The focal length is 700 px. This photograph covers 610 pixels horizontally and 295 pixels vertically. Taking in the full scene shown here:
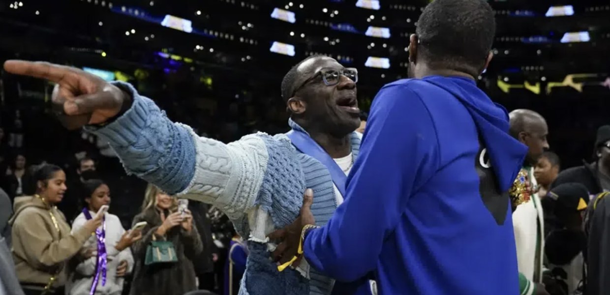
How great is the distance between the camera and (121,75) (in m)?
14.2

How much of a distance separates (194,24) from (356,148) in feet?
54.8

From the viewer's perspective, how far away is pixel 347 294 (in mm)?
1868

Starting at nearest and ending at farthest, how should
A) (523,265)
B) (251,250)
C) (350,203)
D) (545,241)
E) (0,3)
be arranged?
(350,203) → (251,250) → (523,265) → (545,241) → (0,3)

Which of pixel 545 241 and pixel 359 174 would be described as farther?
pixel 545 241

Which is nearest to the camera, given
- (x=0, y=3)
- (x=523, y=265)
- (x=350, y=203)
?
(x=350, y=203)

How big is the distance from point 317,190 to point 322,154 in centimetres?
21

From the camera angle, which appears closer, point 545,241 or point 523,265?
point 523,265

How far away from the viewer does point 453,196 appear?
167 cm

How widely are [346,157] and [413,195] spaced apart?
102cm

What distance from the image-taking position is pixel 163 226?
17.2 ft

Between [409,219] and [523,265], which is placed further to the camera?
[523,265]

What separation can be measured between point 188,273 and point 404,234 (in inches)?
154

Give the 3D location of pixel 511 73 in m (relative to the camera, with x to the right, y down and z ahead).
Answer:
(7.34, -2.62, 24.77)

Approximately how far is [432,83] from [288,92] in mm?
1077

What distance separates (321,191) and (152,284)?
128 inches

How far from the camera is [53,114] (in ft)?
5.01

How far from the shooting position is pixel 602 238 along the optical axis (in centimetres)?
338

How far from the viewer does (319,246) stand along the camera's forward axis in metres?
1.74

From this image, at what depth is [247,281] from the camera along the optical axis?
2293 millimetres

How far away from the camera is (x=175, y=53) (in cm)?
1680

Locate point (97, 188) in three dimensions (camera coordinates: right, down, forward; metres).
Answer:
(-1.68, 0.33, 5.63)

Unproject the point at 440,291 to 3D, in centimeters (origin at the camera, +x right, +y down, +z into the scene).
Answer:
(32, 35, 167)
